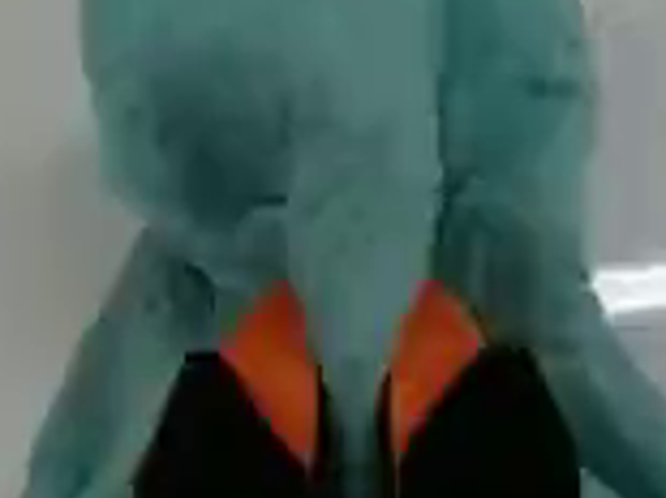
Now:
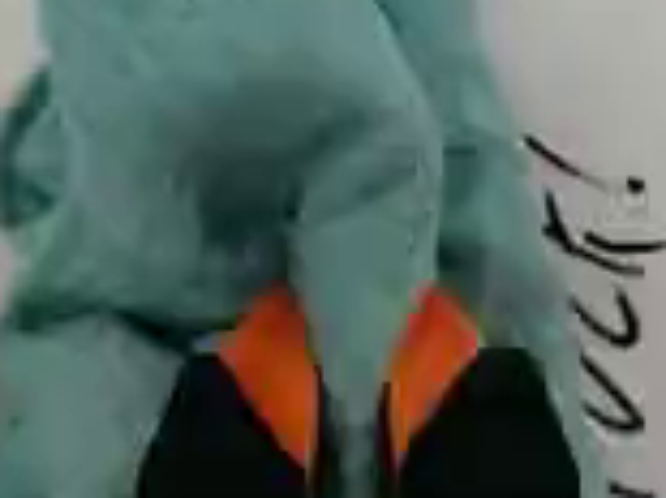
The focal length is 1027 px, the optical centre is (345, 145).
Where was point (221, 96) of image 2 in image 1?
moved
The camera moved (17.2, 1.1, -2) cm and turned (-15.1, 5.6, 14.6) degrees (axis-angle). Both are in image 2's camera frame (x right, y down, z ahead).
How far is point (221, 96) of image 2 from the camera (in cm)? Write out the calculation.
Match in image 1: it moved, so can't triangulate
Estimated depth ~ 15.0 cm
